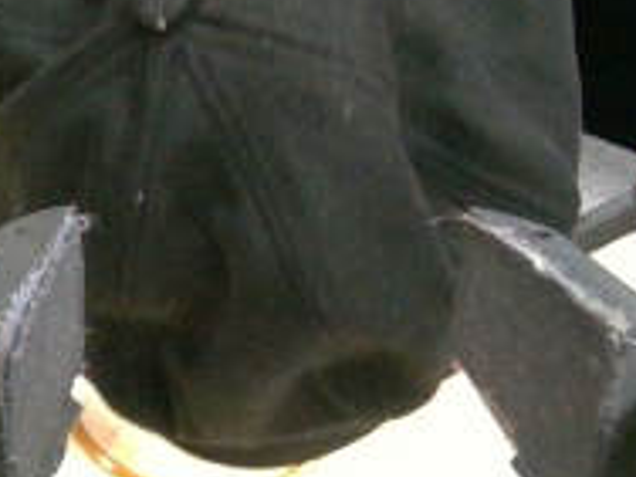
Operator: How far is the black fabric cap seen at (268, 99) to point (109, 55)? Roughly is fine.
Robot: 0.04 metres
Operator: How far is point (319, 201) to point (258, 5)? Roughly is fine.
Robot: 0.05 metres
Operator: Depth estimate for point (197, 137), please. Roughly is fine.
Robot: 0.18 metres
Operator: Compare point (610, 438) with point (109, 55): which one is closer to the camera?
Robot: point (610, 438)
